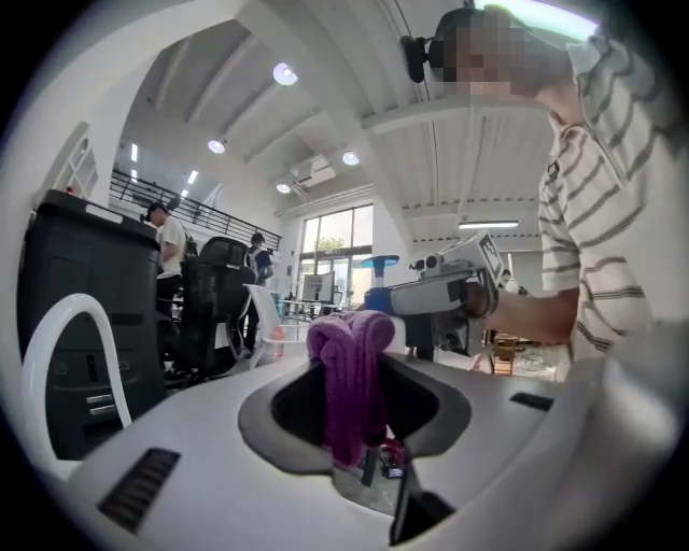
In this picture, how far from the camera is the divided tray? There isn't a divided tray in this view.
Can you estimate how far the cloth at column 350, row 378 is from point column 268, row 357? roughly 104.6 centimeters
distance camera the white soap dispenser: This photo doesn't show any white soap dispenser.
